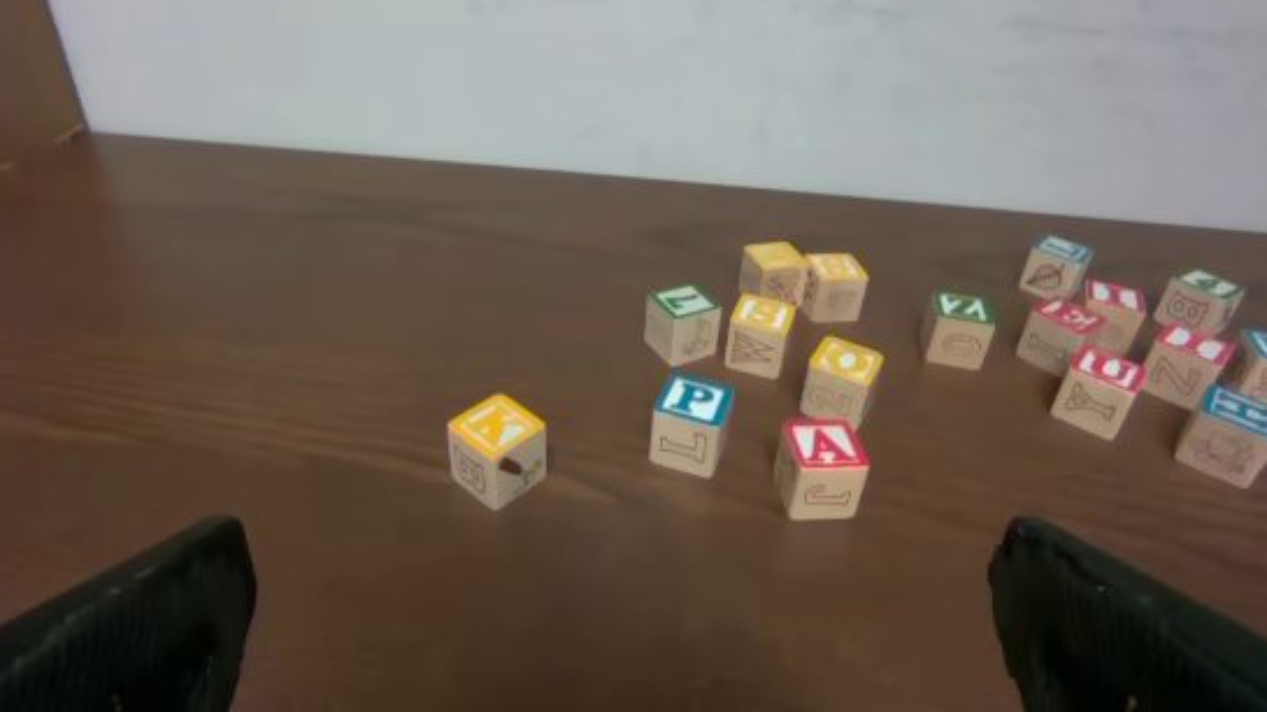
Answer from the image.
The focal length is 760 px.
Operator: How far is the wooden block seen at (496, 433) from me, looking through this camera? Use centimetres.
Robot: 30.8cm.
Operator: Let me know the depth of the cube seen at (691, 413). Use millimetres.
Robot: 325mm.
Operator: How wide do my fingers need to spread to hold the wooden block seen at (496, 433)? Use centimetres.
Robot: 4.5cm.
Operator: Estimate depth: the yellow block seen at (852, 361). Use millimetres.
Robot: 361mm.
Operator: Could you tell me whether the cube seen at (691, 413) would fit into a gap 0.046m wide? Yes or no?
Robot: Yes.
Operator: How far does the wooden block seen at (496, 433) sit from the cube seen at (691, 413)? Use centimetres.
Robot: 8.3cm.
